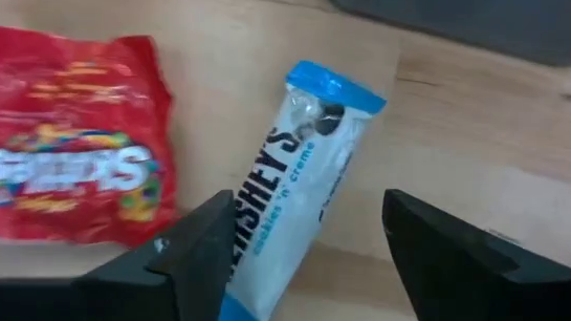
In the real scene, the blue-and-white bar at (304, 188) and the red packet at (52, 163) are separated by 8.4 centimeters, point to point.
The actual distance between the surface at (282, 201) and the surface at (461, 39) is close to 9.0 centimeters.
The red packet at (52, 163) is at a depth of 11.3 centimeters.
The camera is separated from the blue-and-white bar at (304, 188) by 10.5 centimeters.
The surface at (487, 141) and the surface at (221, 101) sit about 10.0 centimeters from each other.
The z-distance from the camera to the surface at (221, 101) is 12.4 centimeters.
